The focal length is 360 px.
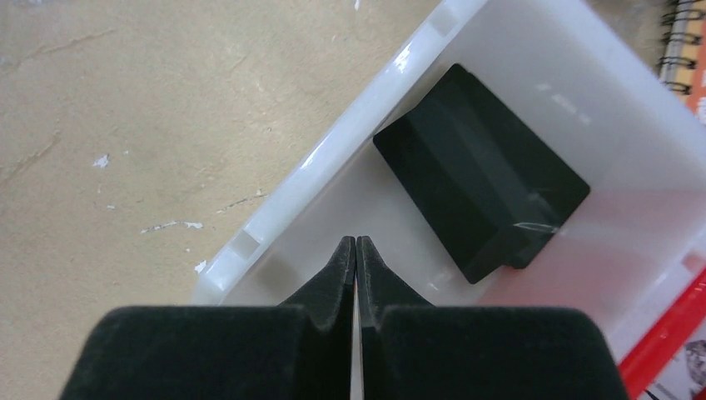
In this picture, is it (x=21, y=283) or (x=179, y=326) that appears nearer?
(x=179, y=326)

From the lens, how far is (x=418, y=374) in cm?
3.0

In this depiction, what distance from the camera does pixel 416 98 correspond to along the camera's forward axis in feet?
0.555

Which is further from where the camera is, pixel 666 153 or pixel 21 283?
pixel 21 283

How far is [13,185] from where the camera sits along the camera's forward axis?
17.6 cm

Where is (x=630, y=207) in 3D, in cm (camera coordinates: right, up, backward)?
(11.2, 0.0, -14.8)

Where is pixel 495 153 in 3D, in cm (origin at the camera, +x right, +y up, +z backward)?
(6.4, 2.5, -17.1)

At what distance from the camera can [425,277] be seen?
0.623 ft

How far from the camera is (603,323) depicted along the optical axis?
0.405 ft

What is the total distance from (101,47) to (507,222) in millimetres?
215

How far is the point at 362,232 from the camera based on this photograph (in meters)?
0.186

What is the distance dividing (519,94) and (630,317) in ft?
0.310

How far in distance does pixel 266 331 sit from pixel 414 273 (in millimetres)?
163

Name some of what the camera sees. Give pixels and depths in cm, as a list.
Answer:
- white bin (275, 209): 10.6 cm

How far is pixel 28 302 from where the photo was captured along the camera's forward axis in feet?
0.588

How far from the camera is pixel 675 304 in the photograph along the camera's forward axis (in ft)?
0.390

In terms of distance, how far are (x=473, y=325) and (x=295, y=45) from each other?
17.8cm

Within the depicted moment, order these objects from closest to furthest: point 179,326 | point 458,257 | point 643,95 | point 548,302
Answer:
point 179,326 < point 643,95 < point 548,302 < point 458,257
